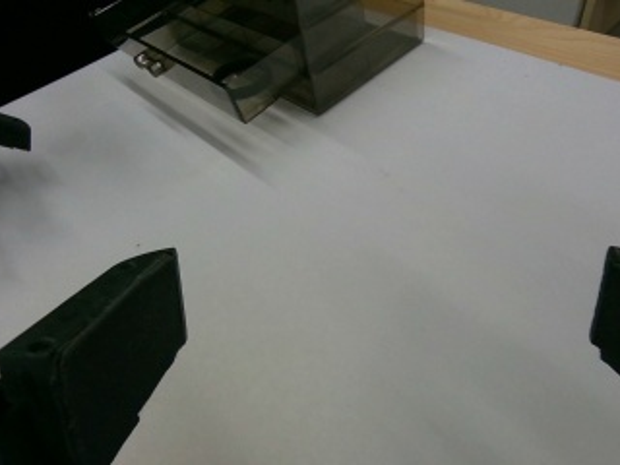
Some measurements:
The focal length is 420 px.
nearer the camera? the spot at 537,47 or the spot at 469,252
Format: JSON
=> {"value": "spot at 469,252"}
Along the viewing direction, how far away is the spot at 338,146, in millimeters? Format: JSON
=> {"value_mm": 312}
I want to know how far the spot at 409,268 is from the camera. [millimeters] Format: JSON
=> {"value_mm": 232}
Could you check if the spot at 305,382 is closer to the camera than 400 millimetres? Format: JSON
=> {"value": true}
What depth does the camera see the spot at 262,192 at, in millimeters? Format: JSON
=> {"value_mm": 296}
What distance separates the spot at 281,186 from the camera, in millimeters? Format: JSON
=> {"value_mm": 296}
